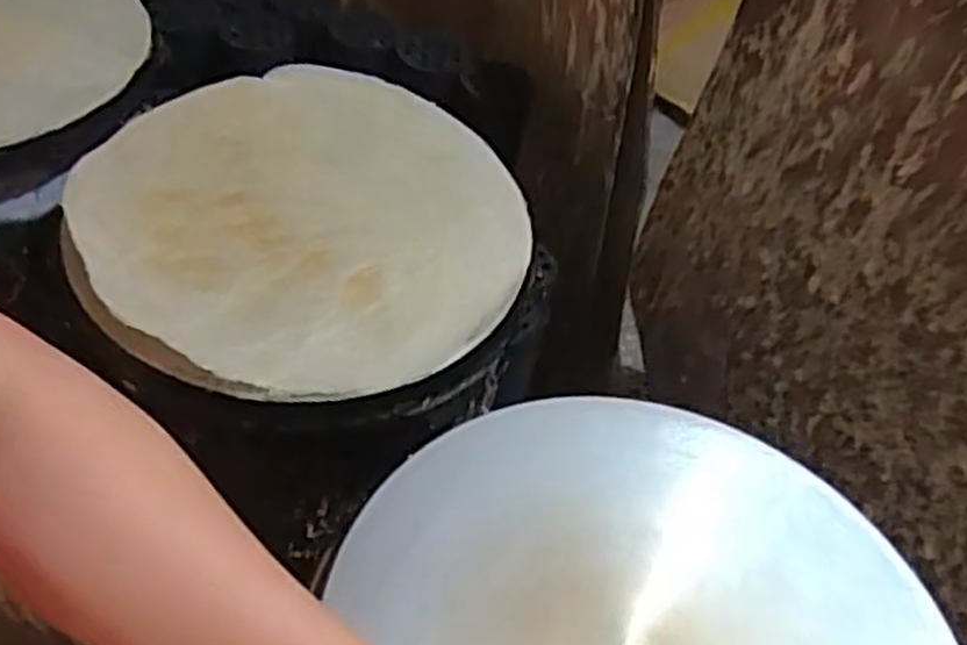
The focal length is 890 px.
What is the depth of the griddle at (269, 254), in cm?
75.2
